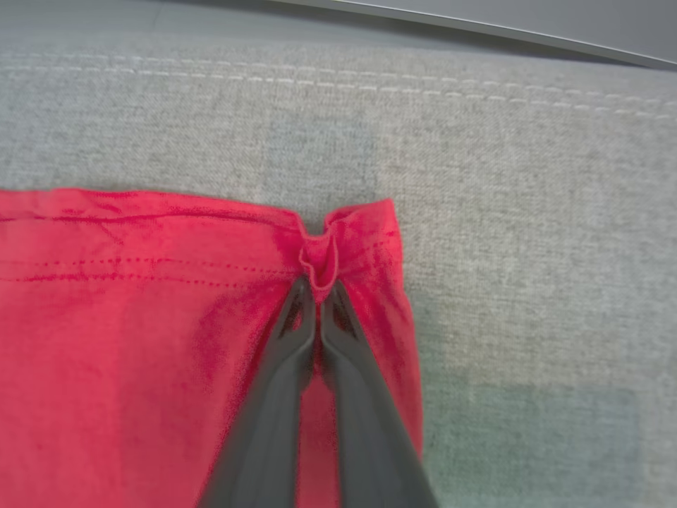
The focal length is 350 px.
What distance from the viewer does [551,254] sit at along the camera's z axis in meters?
0.112

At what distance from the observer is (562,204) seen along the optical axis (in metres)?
0.115

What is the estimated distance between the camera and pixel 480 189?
0.115 meters

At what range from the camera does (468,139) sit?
115 millimetres

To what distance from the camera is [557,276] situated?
11.2 centimetres

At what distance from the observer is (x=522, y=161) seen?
11.6 cm

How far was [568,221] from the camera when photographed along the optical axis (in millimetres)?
114

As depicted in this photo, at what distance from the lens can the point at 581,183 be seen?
4.51 inches

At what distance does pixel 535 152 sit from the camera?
0.117 m
